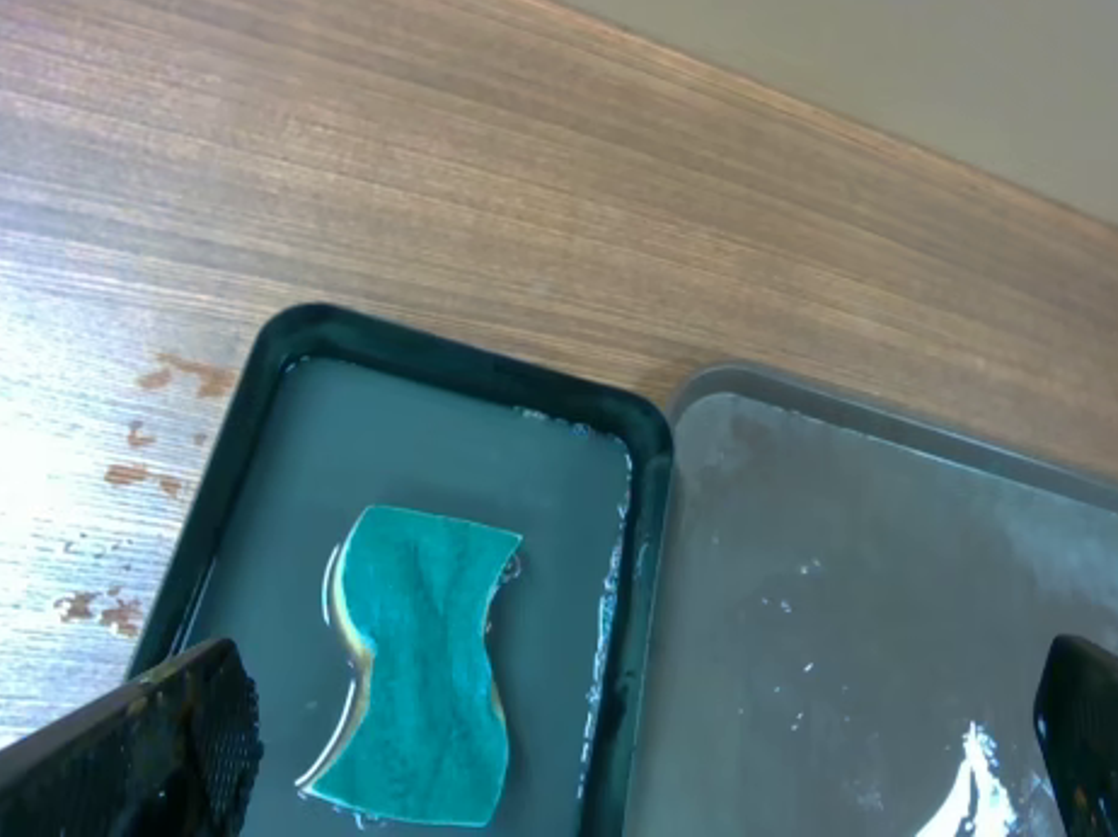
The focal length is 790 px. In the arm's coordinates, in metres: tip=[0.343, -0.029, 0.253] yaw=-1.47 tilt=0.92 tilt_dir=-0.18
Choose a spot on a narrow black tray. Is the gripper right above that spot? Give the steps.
Narrow black tray: at (284, 366)
Spot straight below the gripper: (429, 721)
Gap right in the image: about -0.078 m
Gap up in the image: about 0.146 m
Image right, in the arm's axes = (cos(yaw), sin(yaw)) = (cos(-1.47), sin(-1.47)) = (0.101, -0.995)
Image up, in the arm's axes = (-sin(yaw), cos(yaw)) = (0.995, 0.101)
Move = gap right * image right + gap up * image up = -0.078 * (0.101, -0.995) + 0.146 * (0.995, 0.101) = (0.137, 0.092) m
Goal = tip + move = (0.343, -0.029) + (0.137, 0.092) = (0.480, 0.063) m
Length of the move = sqrt(0.137^2 + 0.092^2) = 0.165 m
Lined up (within 0.02 m)? 0.165 >= 0.02, so no
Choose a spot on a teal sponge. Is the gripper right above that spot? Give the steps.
Teal sponge: at (427, 668)
Spot straight below the gripper: (429, 721)
Gap right in the image: about -0.003 m
Gap up in the image: about 0.018 m
Image right, in the arm's axes = (cos(yaw), sin(yaw)) = (cos(-1.47), sin(-1.47)) = (0.101, -0.995)
Image up, in the arm's axes = (-sin(yaw), cos(yaw)) = (0.995, 0.101)
Move = gap right * image right + gap up * image up = -0.003 * (0.101, -0.995) + 0.018 * (0.995, 0.101) = (0.018, 0.005) m
Goal = tip + move = (0.343, -0.029) + (0.018, 0.005) = (0.361, -0.024) m
Length of the move = sqrt(0.018^2 + 0.005^2) = 0.019 m
Lined up (within 0.02 m)? 0.019 < 0.02, so yes
